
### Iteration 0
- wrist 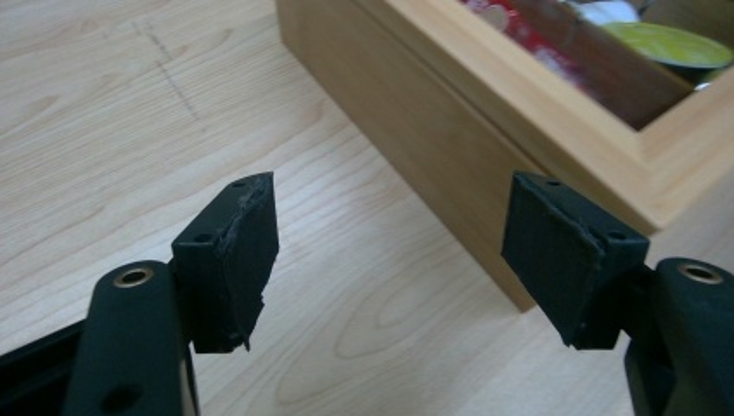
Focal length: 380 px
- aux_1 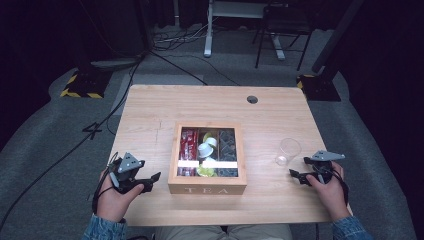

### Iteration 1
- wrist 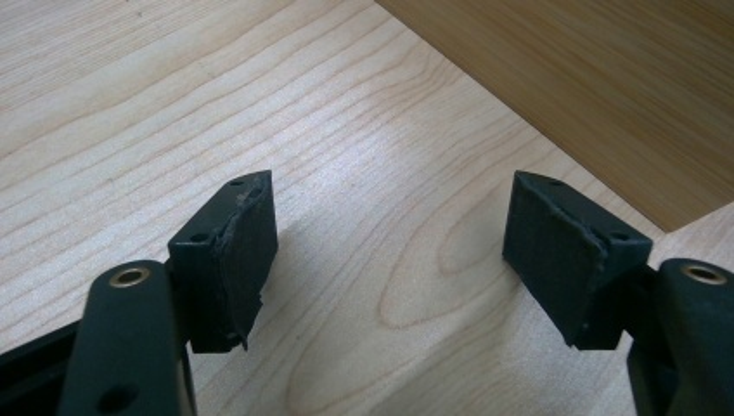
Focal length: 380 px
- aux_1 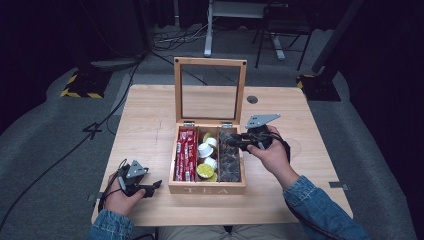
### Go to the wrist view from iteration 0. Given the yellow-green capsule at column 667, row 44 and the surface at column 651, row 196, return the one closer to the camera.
Should be the surface at column 651, row 196.

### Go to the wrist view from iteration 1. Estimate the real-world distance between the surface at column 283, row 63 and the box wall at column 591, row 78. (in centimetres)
About 9.8 centimeters apart.

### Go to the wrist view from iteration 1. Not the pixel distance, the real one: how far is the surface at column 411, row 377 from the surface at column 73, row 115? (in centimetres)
approx 13.3 centimeters

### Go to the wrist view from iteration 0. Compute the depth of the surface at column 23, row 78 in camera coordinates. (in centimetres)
23.2 centimeters from the camera.

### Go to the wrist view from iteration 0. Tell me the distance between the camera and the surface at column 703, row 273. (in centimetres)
6.5 centimeters.

